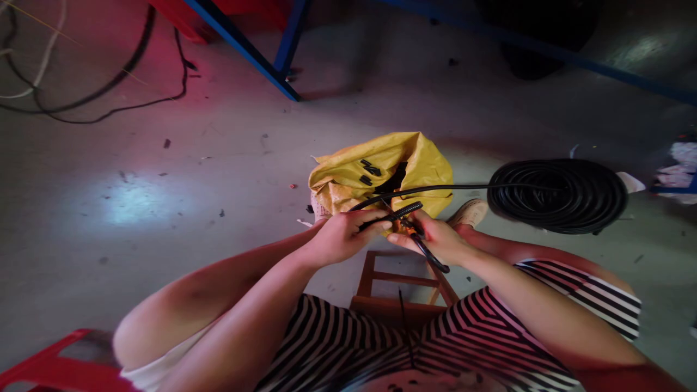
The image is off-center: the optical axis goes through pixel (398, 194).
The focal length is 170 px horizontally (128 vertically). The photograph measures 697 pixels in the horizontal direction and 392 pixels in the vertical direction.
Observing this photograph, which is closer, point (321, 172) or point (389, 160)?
point (321, 172)

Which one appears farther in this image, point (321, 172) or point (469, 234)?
point (469, 234)

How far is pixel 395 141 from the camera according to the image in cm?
48.6

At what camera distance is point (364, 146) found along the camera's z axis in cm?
49.3

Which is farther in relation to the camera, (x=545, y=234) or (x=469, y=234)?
(x=545, y=234)

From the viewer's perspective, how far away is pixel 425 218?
0.283m

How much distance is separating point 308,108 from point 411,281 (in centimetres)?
89.7

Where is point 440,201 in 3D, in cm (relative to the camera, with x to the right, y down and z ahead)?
(14.5, 3.2, 59.0)

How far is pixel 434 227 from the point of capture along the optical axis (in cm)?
27.0

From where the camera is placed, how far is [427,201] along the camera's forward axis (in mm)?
568

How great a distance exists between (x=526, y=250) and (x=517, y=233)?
0.555 m

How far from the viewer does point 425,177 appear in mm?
579

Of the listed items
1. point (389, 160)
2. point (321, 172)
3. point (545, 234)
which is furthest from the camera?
point (545, 234)

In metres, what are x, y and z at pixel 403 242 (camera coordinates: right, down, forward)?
(0.008, 0.093, 0.251)

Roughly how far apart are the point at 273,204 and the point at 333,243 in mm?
629

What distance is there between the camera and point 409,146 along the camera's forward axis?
56.8 centimetres

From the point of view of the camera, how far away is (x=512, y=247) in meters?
0.429

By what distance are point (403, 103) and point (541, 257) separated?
2.540ft

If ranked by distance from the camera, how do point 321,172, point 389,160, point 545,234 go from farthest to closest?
point 545,234 > point 389,160 > point 321,172

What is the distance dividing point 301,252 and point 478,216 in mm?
655

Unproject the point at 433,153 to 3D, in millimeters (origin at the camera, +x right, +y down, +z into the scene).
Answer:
(106, -160, 513)

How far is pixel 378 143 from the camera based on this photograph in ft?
1.603

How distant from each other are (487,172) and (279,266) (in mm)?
801
